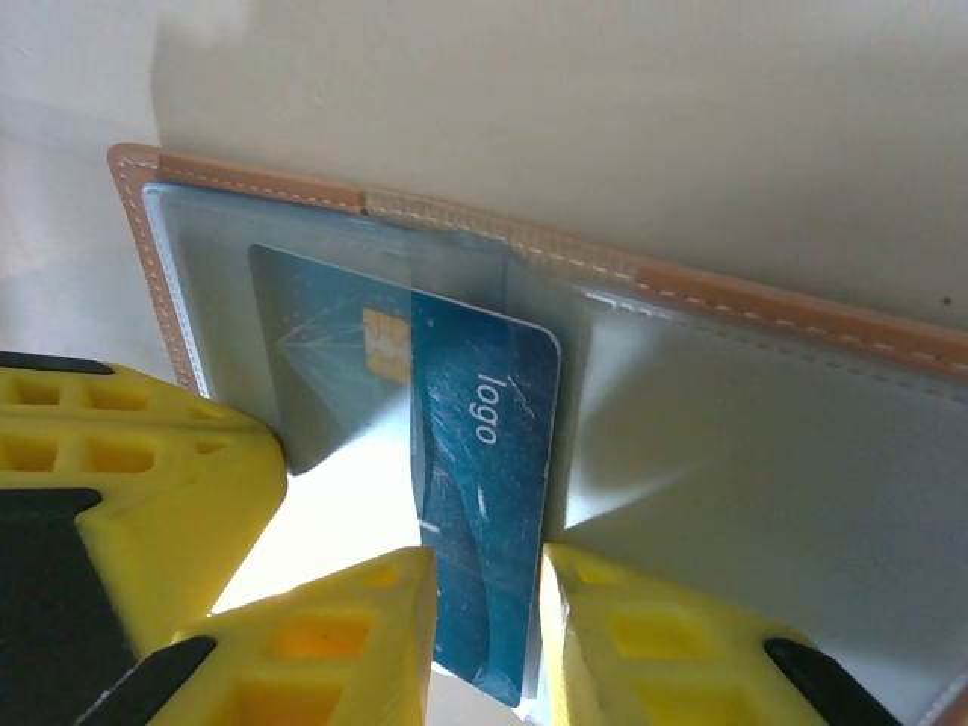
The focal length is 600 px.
> How do I reposition the tool tip sideways and up or down so it's aimed at the blue card at (x=484, y=454) (mm)? Use a full sentence.
Centering the claw on the blue card at (x=484, y=454) means moving it 1 millimeter left and 19 millimeters up.
> How far ahead, along the approach direction, is the blue card at (x=484, y=454) from the gripper fingers (mm)? Use a full sentence.
The approach-axis offset between the TCP and the blue card at (x=484, y=454) is 6 millimeters.
